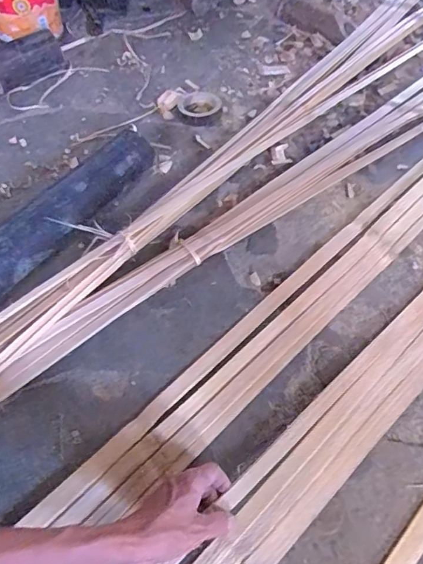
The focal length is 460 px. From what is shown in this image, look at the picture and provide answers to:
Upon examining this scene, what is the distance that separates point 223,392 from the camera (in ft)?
1.953

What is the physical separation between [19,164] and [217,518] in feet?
2.147

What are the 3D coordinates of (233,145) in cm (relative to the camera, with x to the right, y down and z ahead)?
(3.7, -24.3, 81.2)

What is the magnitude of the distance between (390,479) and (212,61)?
0.862 m

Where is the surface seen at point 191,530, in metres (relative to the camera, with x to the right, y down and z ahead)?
(-0.020, 0.234, 0.445)

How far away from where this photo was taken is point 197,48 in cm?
102.6

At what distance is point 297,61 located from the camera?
3.283 ft

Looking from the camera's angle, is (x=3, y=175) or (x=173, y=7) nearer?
(x=3, y=175)

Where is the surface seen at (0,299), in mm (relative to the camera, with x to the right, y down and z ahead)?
(-288, 23, 617)

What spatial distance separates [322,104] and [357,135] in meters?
0.090

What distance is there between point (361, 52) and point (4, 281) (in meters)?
0.841

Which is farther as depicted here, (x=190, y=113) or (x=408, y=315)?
(x=190, y=113)

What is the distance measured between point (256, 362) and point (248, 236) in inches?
8.46

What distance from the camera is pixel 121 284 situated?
65.9cm

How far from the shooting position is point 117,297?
649mm

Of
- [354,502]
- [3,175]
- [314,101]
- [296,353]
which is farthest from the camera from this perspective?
[314,101]

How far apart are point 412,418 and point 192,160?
0.541 meters

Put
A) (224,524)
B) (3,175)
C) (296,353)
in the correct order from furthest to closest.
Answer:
(3,175), (296,353), (224,524)

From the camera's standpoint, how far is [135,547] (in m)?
0.413

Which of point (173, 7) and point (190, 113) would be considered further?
point (173, 7)

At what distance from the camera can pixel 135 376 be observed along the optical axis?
60.0 cm

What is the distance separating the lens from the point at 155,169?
804 mm

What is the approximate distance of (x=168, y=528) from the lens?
1.400 feet
